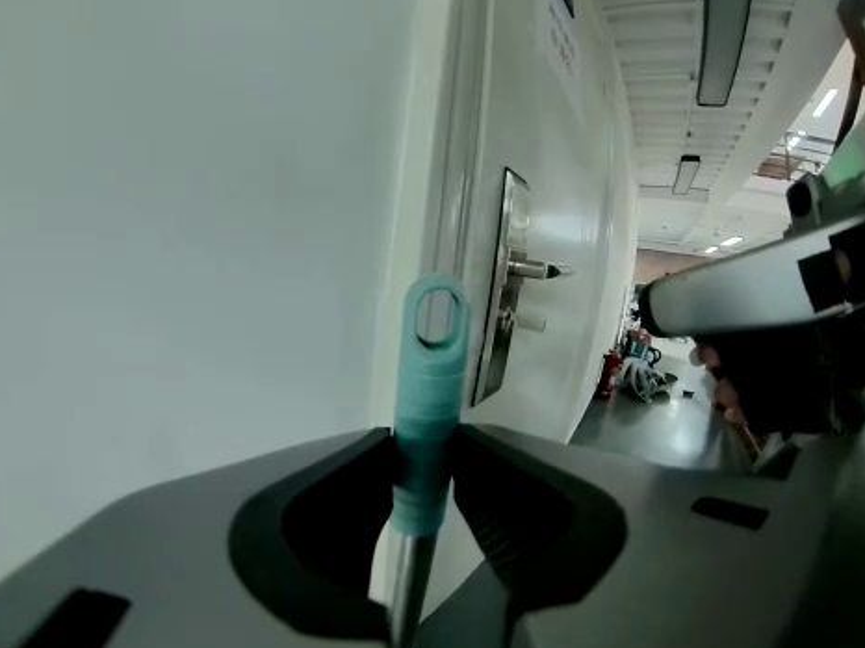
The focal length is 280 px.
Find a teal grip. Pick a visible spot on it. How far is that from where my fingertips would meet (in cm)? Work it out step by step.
Where the fingertips would meet: pixel (443, 416), depth ≈ 11.0 cm
Teal grip: pixel (429, 401), depth ≈ 9.3 cm
Forward = object depth − fingertip depth = 9.3 − 11.0 = -1.7 cm
Right of the fingertips ≈ -0.6 cm
Down from the fingertips ≈ -1.4 cm
Distance = √(forward² + right² + down²) = √((-1.7)² + (-0.6)² + (-1.4)²) = 2.3 cm
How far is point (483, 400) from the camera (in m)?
0.393
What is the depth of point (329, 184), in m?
0.174
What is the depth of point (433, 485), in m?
0.096
